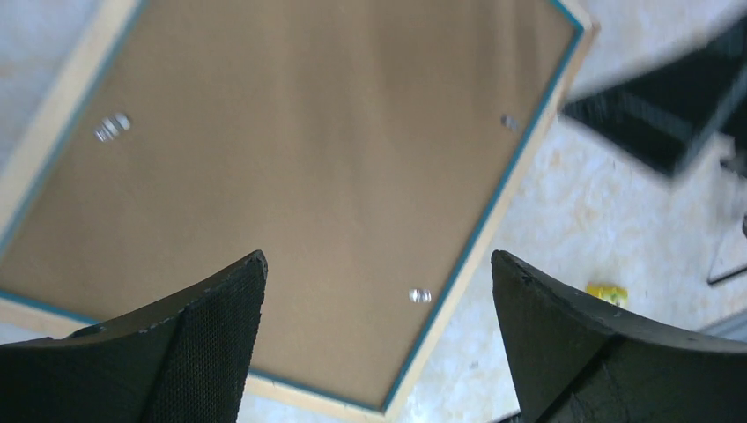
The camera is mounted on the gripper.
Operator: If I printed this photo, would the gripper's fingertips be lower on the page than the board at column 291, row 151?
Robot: Yes
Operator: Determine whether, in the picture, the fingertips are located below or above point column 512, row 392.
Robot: Above
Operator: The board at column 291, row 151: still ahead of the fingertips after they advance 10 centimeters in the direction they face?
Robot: Yes
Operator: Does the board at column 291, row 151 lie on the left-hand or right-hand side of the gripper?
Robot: Left
